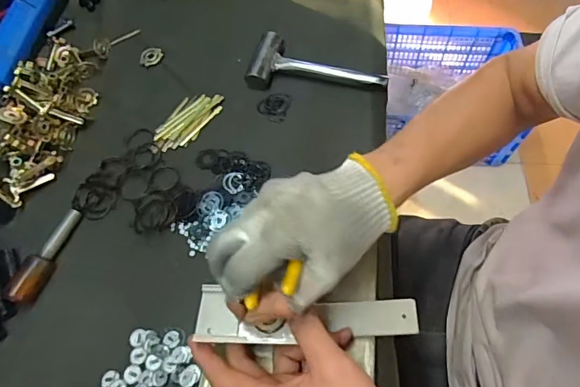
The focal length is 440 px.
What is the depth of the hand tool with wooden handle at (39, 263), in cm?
43.3
